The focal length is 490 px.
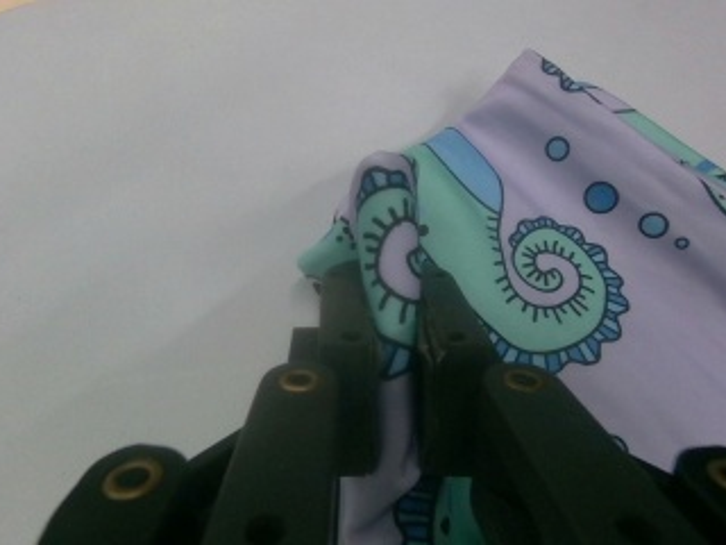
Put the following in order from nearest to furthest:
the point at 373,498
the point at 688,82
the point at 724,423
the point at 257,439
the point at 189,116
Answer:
the point at 257,439
the point at 373,498
the point at 724,423
the point at 189,116
the point at 688,82

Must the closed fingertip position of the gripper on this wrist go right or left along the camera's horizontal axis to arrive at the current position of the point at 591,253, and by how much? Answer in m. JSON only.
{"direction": "right", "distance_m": 0.053}

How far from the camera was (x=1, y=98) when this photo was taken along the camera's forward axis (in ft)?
0.394

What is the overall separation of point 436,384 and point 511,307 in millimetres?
43

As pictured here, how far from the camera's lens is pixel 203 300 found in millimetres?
106

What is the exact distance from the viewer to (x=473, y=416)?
7.9 centimetres

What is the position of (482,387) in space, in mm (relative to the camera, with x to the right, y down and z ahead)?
(18, 17, 75)

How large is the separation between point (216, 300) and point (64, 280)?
3.2 centimetres

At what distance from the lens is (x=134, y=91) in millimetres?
131

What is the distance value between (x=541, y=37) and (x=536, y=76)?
6.3 centimetres

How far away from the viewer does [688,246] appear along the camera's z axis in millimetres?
118

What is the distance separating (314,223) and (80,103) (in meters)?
0.070

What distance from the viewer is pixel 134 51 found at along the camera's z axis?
0.453 ft

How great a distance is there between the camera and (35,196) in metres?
0.109

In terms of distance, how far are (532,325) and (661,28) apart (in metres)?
0.166

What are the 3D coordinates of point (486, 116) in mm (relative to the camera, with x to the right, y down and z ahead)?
(34, -43, 139)

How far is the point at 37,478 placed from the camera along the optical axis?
0.084 metres

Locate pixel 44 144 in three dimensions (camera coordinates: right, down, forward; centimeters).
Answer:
(-7.9, -3.2, 11.6)

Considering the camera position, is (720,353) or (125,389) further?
(720,353)

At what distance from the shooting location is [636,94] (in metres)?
0.179

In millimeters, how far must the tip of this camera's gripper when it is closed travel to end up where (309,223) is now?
27

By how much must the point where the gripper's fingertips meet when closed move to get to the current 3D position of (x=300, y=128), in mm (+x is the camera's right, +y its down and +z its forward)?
(-21, -48, 24)

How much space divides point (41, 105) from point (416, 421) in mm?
121

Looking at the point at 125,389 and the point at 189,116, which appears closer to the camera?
the point at 125,389

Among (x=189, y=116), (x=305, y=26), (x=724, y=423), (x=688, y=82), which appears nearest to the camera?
(x=724, y=423)

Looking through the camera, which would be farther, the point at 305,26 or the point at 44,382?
the point at 305,26

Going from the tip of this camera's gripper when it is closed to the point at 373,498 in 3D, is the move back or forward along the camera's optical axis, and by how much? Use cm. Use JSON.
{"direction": "back", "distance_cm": 3.0}
